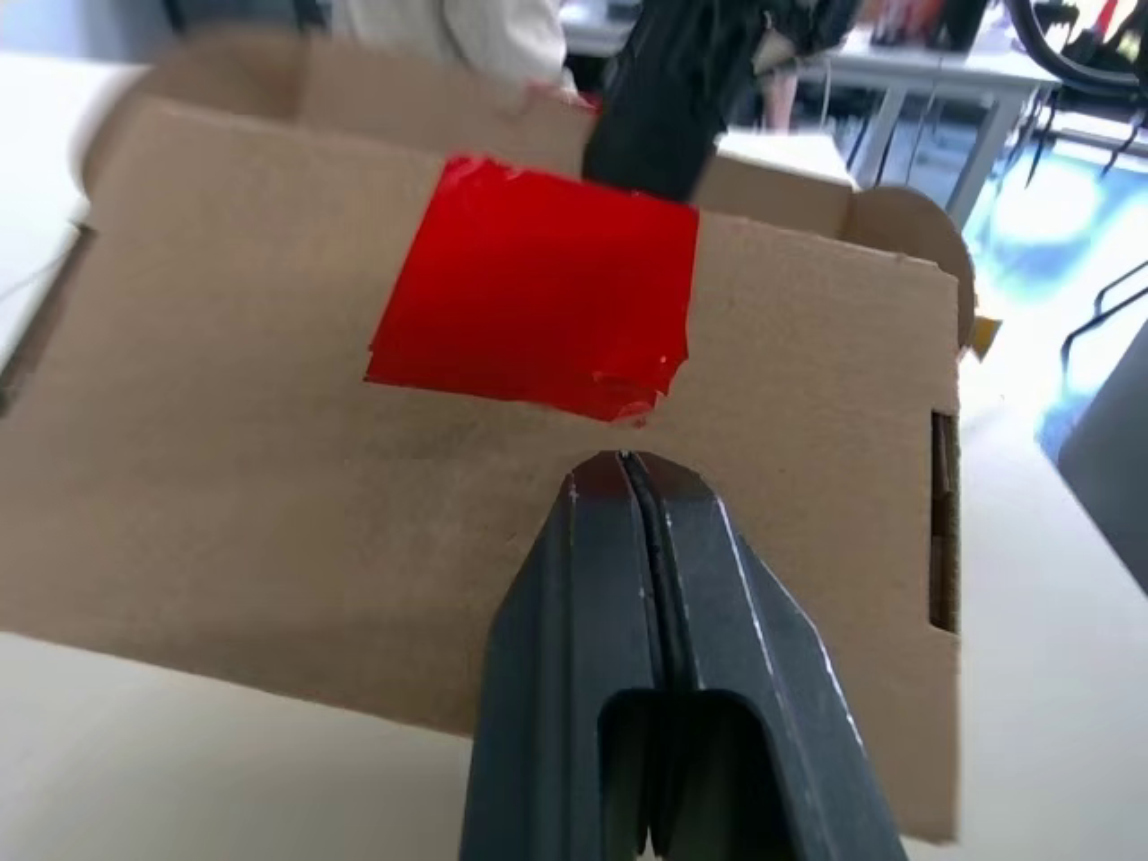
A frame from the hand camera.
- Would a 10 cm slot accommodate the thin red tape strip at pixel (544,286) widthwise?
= yes
